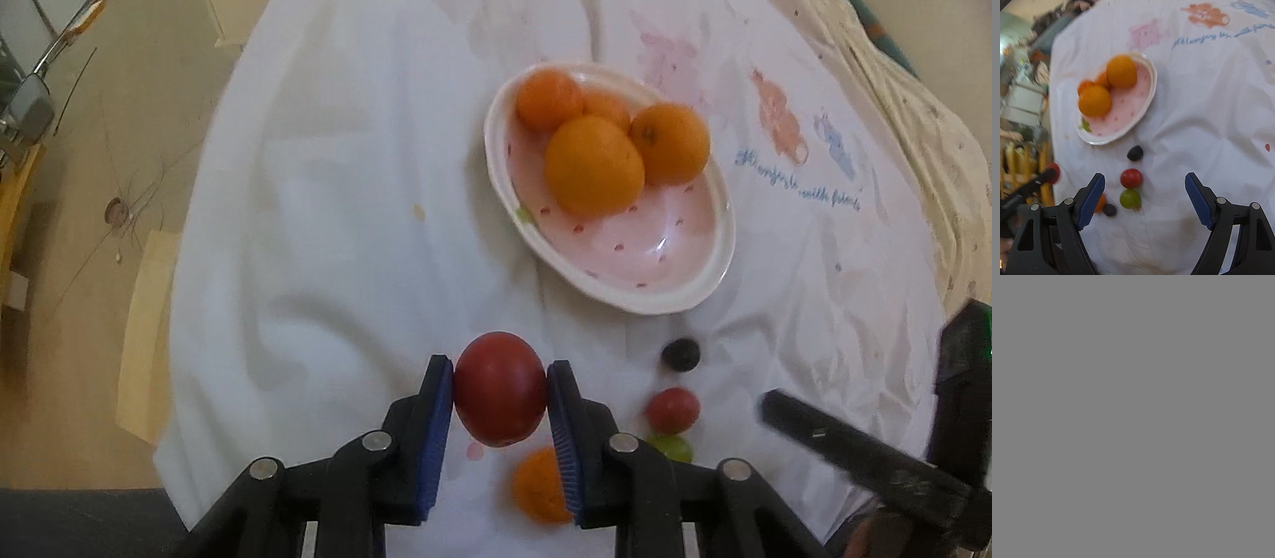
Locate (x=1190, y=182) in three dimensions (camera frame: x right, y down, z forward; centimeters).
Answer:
(4.4, 3.7, 9.9)

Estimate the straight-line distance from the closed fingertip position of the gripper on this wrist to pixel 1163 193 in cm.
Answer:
5.2

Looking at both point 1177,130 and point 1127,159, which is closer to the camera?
point 1177,130

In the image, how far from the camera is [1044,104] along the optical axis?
196.3cm

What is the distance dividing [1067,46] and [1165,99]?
1.517ft

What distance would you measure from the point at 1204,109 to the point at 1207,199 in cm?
11.9

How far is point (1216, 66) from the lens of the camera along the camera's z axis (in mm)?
148

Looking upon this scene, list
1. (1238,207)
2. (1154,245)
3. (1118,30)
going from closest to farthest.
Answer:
1. (1238,207)
2. (1154,245)
3. (1118,30)

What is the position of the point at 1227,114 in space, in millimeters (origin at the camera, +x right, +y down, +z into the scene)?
(112, -29, 134)

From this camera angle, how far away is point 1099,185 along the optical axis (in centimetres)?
9.8

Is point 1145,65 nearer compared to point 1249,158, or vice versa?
point 1249,158

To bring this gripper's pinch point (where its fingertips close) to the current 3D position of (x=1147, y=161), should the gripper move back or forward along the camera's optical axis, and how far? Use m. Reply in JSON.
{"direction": "forward", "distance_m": 0.053}

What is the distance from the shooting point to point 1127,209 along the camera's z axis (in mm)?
179

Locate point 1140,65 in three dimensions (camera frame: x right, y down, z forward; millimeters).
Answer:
(3, -136, 221)

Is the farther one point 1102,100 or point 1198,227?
point 1102,100

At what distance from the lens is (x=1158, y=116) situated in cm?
18.6

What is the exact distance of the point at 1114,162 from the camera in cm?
21.1

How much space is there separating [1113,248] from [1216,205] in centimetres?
19.6

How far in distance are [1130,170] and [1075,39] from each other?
21.24 inches

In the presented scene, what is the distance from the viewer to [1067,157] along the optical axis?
0.854ft

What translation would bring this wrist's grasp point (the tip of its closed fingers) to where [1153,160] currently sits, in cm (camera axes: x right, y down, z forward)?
(1.4, -0.8, 4.8)

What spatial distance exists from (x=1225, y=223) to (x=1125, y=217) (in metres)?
0.166

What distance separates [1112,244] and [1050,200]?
4.557 ft

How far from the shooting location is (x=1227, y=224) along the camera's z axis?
45mm

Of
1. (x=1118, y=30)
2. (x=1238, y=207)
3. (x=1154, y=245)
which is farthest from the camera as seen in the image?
(x=1118, y=30)

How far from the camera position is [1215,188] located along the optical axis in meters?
0.123

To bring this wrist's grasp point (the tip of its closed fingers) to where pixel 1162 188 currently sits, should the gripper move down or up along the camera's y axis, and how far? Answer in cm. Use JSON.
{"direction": "down", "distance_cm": 2.8}
